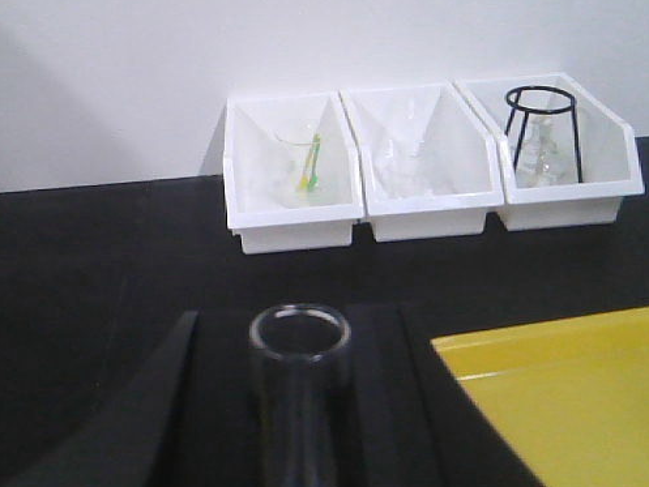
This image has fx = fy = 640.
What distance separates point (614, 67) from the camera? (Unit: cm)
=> 90.9
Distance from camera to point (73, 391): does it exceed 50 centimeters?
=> Yes.
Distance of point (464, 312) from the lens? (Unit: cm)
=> 67.3
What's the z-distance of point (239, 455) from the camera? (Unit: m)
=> 0.081
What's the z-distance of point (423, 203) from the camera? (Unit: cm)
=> 72.9
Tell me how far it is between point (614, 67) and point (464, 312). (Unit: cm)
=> 47.4
